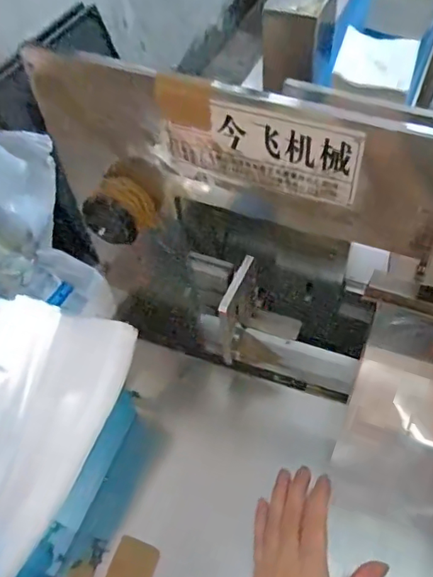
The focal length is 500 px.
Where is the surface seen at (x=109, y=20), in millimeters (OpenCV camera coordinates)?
(-331, -856, 1864)

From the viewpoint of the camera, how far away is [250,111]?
362 millimetres

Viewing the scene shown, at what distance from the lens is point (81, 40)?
168.4cm

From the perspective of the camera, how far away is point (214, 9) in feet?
8.410

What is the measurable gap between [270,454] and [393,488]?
13.6 cm

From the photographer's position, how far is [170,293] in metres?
0.562

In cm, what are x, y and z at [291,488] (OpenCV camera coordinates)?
(6.6, 17.9, 42.4)

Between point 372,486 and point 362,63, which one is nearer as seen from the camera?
point 372,486

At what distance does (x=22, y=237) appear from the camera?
136.4 centimetres

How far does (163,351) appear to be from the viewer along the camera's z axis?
1.859ft

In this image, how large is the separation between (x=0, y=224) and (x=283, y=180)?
1.086m

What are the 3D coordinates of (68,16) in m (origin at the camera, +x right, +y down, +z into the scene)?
(-0.407, -0.763, 1.653)

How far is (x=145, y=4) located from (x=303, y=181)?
1.963 meters

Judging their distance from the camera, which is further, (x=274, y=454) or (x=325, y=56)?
(x=325, y=56)

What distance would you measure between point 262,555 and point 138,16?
6.712ft

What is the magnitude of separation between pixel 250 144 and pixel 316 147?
0.049 meters

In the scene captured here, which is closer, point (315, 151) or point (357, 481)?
point (315, 151)

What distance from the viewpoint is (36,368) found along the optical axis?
0.467 meters

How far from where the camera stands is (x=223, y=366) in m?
0.587

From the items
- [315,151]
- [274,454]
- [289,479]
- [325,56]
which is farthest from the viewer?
[325,56]

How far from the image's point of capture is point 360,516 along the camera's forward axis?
0.463m

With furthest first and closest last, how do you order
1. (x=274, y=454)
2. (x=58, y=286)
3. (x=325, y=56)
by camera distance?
(x=58, y=286) > (x=325, y=56) > (x=274, y=454)

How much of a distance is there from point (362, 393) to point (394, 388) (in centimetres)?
3.2
